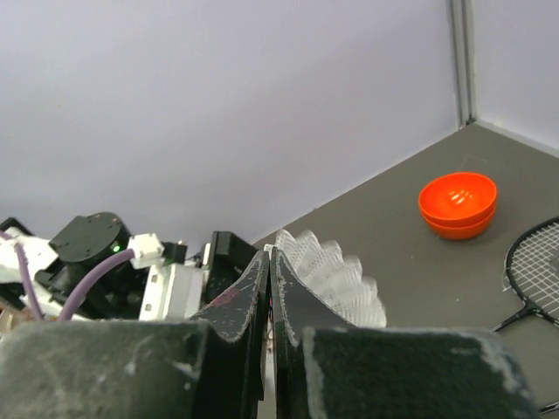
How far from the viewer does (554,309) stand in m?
0.434

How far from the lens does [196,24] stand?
22.70 inches

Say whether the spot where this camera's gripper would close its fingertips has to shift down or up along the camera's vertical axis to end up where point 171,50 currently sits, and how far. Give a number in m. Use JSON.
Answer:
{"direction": "up", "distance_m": 0.300}

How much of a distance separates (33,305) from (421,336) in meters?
0.427

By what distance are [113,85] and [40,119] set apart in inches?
5.41

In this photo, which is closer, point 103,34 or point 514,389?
point 514,389

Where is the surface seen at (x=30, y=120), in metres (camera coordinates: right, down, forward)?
(-0.427, -0.157, 0.580)

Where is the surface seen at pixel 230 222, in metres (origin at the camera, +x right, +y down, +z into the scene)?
(-0.116, 0.023, 0.808)

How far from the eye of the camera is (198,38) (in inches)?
23.20

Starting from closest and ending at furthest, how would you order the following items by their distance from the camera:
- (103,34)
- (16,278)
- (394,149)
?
(16,278) → (103,34) → (394,149)

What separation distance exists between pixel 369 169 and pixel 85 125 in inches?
24.46

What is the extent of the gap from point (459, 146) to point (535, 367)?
1.593 feet

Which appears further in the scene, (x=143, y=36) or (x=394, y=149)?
(x=394, y=149)

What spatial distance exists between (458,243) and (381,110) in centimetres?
35.2

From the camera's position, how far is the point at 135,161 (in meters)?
0.668

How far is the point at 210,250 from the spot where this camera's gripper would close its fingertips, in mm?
159

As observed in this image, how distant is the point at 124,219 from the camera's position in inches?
28.69

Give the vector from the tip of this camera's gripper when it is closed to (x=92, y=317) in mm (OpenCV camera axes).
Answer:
(-176, 81, 177)

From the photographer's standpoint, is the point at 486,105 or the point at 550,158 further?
the point at 486,105

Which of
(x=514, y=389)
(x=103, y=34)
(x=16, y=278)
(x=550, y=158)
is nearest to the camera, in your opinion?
(x=514, y=389)

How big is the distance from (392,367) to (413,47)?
81.6 centimetres

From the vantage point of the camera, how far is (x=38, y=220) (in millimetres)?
677

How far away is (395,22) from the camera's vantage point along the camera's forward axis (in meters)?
0.672

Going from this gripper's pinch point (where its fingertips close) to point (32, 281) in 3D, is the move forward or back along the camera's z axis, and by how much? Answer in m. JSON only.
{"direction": "forward", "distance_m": 0.223}

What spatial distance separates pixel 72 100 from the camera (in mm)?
582

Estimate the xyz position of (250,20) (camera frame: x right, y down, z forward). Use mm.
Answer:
(-51, -338, 598)

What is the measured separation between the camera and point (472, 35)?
2.313 ft
